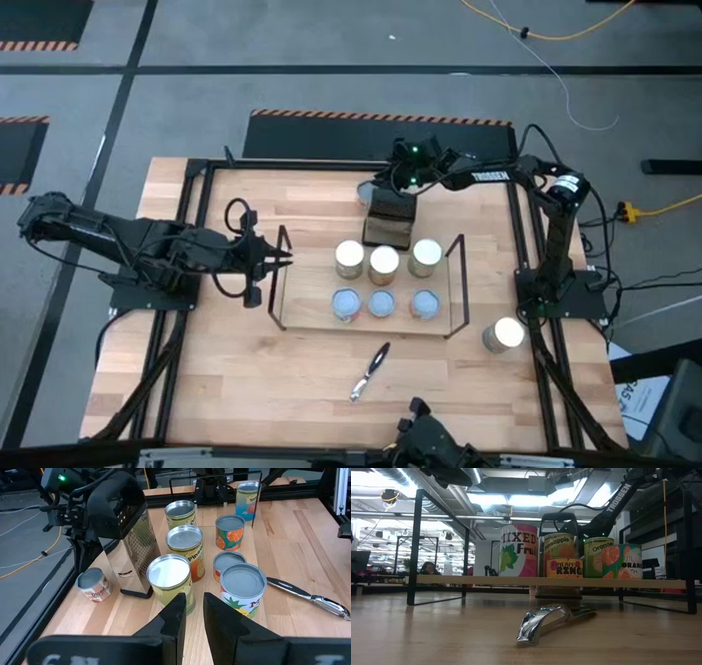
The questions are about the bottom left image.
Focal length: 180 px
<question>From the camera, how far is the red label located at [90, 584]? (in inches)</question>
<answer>About 16.0 inches.</answer>
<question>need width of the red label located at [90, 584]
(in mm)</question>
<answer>About 82 millimetres.</answer>
